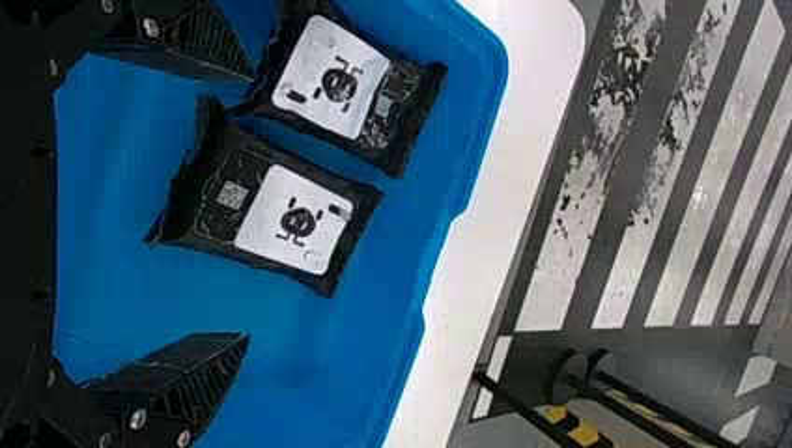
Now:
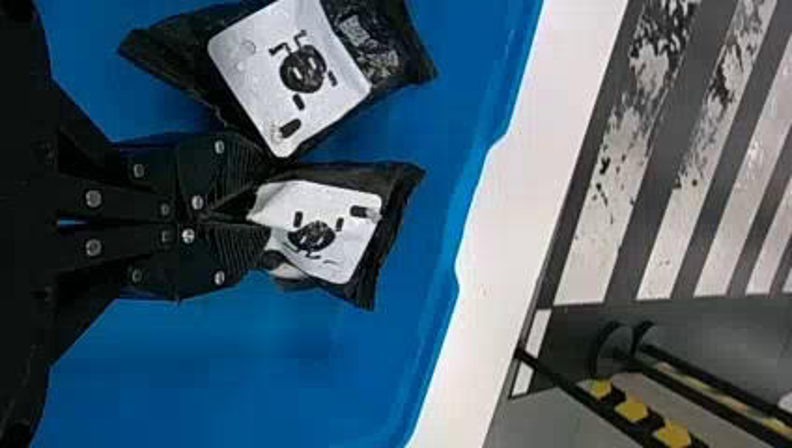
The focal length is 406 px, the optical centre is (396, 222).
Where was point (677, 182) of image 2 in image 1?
[630, 219]
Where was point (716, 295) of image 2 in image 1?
[664, 326]
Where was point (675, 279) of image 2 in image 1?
[627, 309]
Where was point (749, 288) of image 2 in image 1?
[694, 320]
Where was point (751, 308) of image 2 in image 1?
[696, 339]
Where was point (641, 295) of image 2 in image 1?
[596, 325]
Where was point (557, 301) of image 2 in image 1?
[518, 328]
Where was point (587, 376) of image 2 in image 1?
[544, 401]
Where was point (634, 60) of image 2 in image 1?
[593, 108]
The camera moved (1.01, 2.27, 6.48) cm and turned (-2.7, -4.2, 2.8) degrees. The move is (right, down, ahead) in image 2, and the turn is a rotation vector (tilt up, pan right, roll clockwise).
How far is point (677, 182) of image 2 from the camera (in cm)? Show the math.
In image 1: (630, 219)
Lens distortion: small
Without the rotation = (630, 219) rotated by (2.7, 4.2, -2.8) degrees = (671, 186)
Disparity in x = 671 - 677 = -6 px, too small to triangulate
Depth: about 206.5 cm
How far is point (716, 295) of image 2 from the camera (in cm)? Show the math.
In image 1: (664, 326)
Lens distortion: small
Without the rotation = (664, 326) rotated by (2.7, 4.2, -2.8) degrees = (710, 296)
Disparity in x = 710 - 716 = -6 px, too small to triangulate
Depth: about 278.8 cm
